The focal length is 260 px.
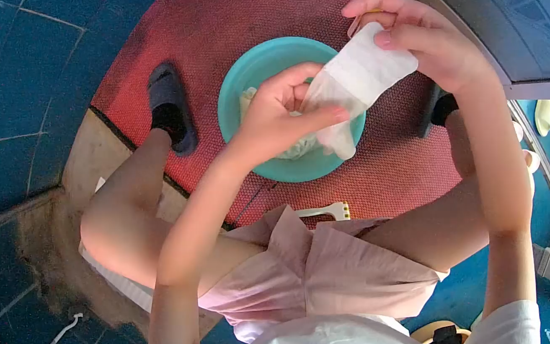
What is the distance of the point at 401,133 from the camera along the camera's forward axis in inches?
25.42

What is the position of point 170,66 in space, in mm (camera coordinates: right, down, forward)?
(-312, -309, 670)

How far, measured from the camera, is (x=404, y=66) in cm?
17.6

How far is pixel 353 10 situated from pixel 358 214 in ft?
2.16

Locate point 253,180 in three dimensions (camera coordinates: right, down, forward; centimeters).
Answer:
(-6.1, 2.4, 73.1)

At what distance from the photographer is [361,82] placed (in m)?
0.20

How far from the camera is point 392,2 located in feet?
0.53

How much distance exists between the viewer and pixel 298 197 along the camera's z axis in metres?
0.73

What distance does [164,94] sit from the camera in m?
0.68

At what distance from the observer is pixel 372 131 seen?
25.85 inches

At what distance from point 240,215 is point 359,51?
62.7cm

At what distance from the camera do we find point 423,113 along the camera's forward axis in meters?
0.62

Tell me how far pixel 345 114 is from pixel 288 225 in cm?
31.8

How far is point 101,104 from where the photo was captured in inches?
26.77

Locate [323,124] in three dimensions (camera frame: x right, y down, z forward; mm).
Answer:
(41, -41, 216)
